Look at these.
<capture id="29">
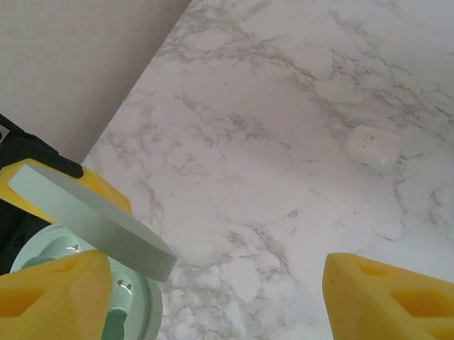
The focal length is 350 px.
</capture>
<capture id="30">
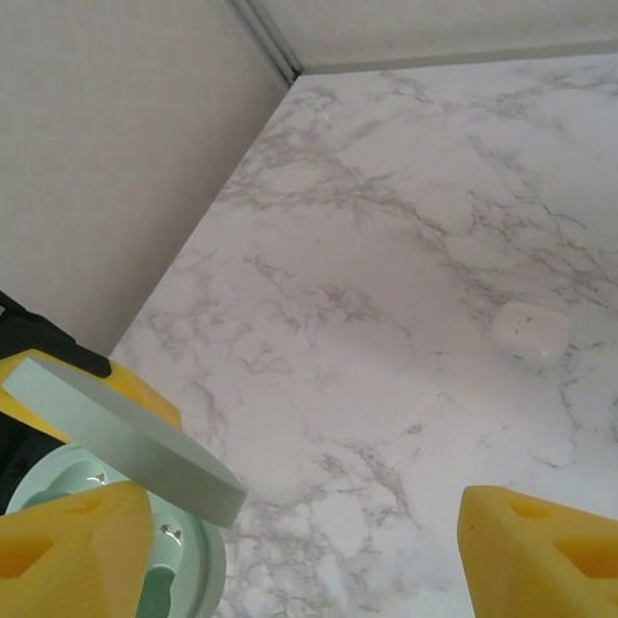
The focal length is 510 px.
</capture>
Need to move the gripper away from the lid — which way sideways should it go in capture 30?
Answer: right
